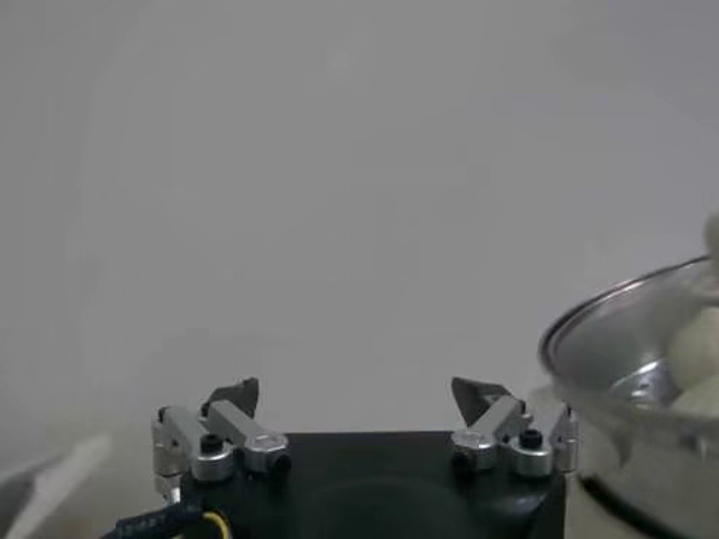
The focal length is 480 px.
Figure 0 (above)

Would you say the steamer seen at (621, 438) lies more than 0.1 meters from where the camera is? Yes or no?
yes
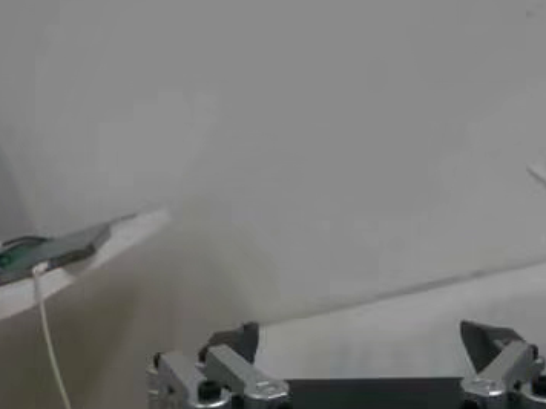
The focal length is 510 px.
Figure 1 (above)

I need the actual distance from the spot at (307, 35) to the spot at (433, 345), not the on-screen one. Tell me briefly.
That's roughly 0.427 meters.
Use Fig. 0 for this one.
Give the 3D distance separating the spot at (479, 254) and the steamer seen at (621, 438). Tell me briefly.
My estimate is 0.393 meters.
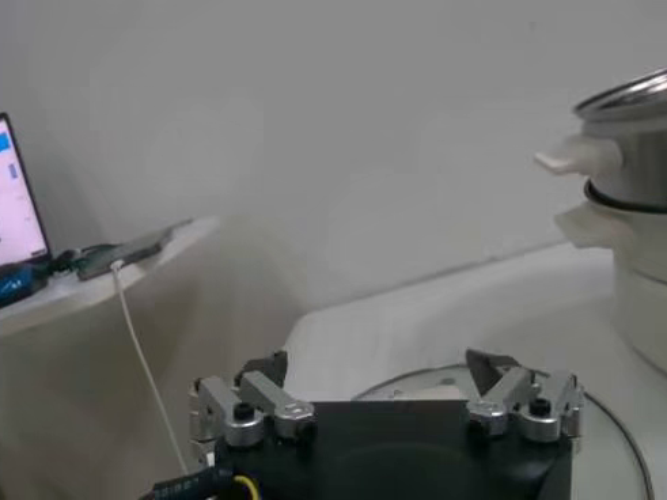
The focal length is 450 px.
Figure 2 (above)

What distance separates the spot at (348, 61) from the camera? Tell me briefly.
Roughly 0.669 meters from the viewpoint.
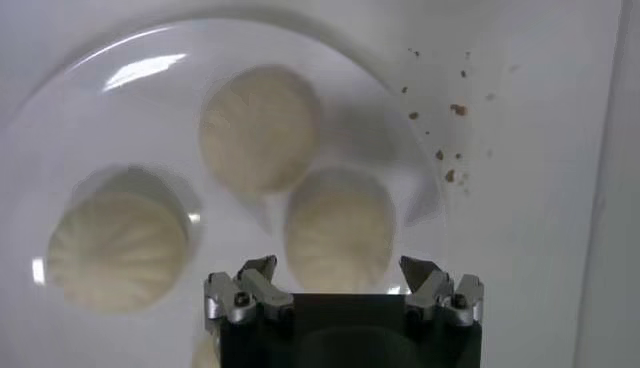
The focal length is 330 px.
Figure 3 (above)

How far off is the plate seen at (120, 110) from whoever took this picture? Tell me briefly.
Depth: 0.219 meters.
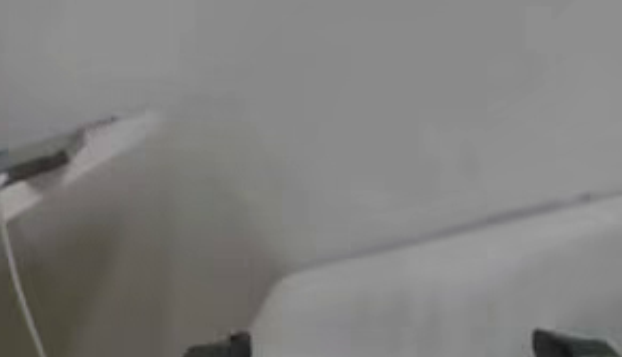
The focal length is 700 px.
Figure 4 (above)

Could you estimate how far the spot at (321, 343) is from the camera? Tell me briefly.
0.569 meters.
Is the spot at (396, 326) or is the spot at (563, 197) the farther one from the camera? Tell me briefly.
The spot at (563, 197) lies farther out.
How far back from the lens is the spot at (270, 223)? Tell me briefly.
The camera is 0.782 meters from the spot at (270, 223).
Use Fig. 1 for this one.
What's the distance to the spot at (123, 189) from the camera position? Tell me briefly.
That's 0.788 meters.
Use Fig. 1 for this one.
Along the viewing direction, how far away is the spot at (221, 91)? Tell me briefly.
That's 0.722 meters.
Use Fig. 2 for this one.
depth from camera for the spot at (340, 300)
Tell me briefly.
0.781 meters, roughly.
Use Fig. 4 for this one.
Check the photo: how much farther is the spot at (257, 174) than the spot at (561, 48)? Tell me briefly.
Estimated 0.104 meters.
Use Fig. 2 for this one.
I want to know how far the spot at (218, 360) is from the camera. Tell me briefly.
Roughly 0.862 meters.
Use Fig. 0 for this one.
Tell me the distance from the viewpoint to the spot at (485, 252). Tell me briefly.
Approximately 0.619 meters.
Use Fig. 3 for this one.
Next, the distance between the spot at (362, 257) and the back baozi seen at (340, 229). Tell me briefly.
~0.029 meters
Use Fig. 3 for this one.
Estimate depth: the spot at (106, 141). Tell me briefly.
Somewhere near 0.221 meters.
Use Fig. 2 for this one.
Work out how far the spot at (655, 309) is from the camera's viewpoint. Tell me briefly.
The camera is 0.323 meters from the spot at (655, 309).
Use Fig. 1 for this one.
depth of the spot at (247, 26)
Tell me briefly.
Approximately 0.696 meters.
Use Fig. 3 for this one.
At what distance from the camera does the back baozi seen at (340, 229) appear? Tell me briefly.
Maybe 0.257 meters.
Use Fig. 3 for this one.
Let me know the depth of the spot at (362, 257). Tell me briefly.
0.261 meters, roughly.
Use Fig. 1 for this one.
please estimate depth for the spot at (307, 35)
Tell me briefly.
Close to 0.678 meters.
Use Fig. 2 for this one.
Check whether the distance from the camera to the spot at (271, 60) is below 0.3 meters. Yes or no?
no
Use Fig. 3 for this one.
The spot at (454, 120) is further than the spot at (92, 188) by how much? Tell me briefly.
Just about 0.047 meters.
